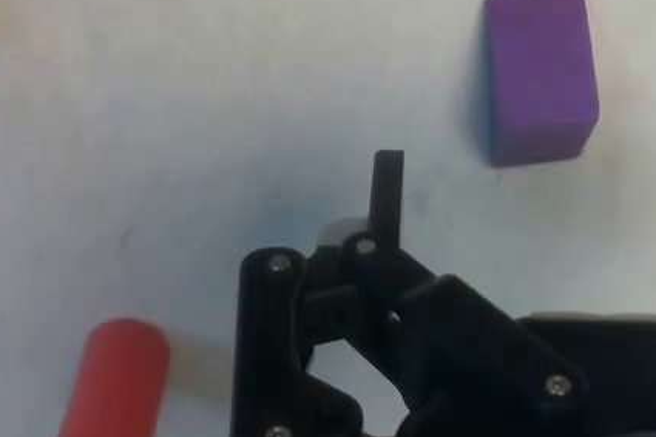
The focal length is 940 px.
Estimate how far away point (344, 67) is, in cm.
28.8
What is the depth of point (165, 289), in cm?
32.8
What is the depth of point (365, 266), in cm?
17.2
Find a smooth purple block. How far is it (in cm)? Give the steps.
Pixel: (544, 82)
Edge pixels: (491, 75), (592, 69)
Size in the image = √((592 − 491)² + (75 − 69)²) = 101 px
Physical size ≈ 2.9 cm
Distance from the camera = focal length × physical size / size in the image = 940 × 2.9 / 101 = 27.0 cm
